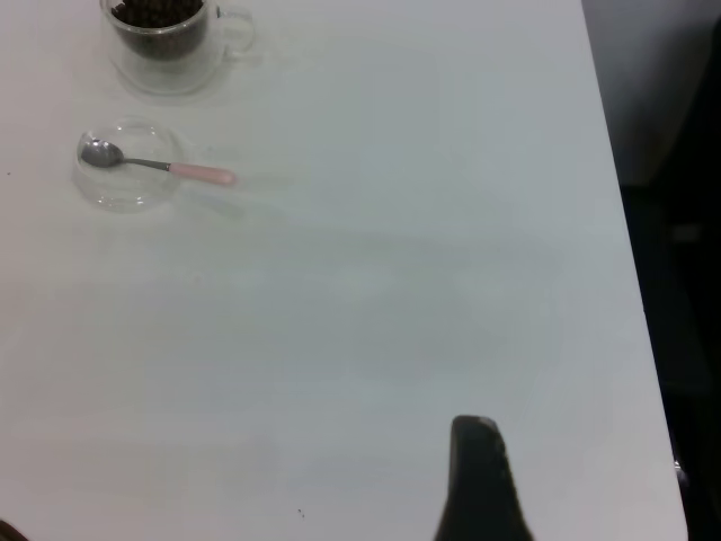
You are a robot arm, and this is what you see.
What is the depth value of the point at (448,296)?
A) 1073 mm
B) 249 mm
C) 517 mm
C

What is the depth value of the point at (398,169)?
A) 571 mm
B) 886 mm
A

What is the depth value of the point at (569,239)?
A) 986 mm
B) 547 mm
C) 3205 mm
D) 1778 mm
B

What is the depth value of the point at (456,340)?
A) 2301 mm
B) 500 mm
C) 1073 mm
B

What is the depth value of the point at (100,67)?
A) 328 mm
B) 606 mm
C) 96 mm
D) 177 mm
B

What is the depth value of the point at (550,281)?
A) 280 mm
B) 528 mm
B

